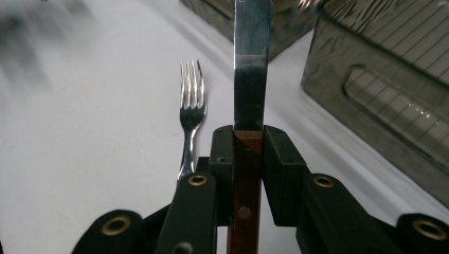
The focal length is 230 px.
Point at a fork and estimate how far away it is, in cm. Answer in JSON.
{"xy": [194, 105], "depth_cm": 20.8}
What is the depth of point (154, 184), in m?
0.182
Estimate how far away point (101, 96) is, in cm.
23.1
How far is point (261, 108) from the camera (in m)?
0.089
